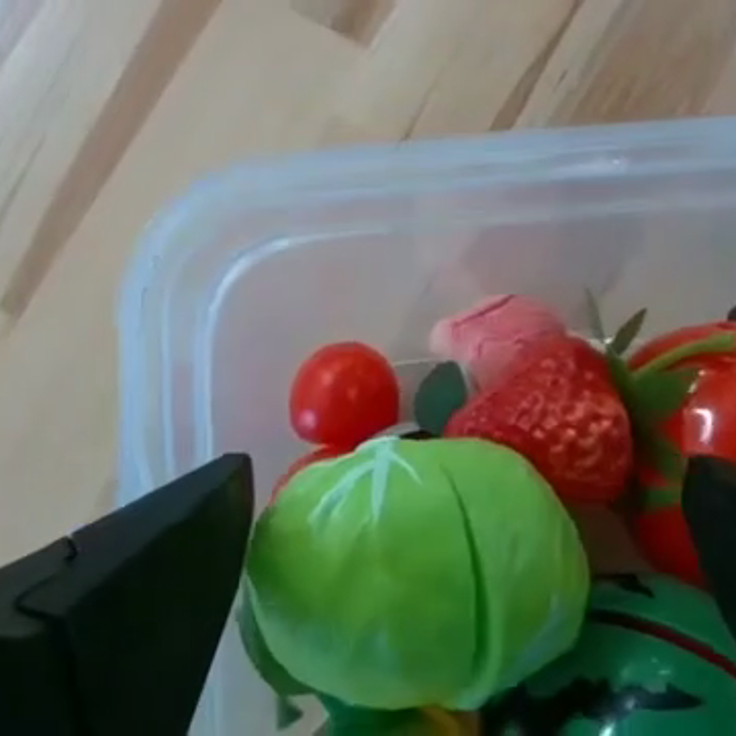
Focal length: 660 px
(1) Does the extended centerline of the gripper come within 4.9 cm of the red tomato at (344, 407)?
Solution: Yep.
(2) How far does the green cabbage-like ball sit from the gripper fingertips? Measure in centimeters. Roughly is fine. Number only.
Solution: 2
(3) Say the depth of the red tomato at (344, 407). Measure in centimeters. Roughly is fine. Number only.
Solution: 14
